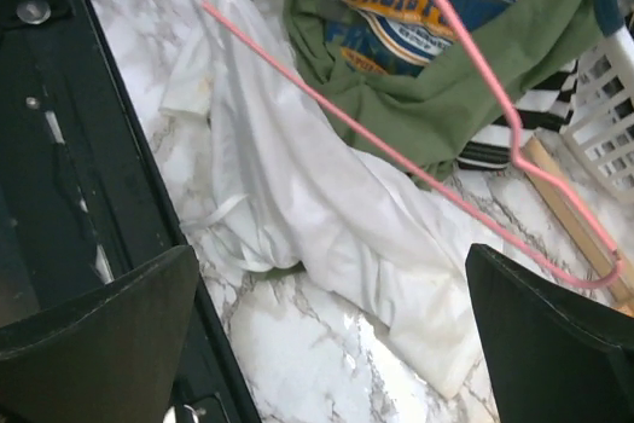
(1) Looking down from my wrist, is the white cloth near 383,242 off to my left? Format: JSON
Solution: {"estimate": false}
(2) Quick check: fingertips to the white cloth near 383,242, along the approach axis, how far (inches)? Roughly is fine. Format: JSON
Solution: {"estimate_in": 6}
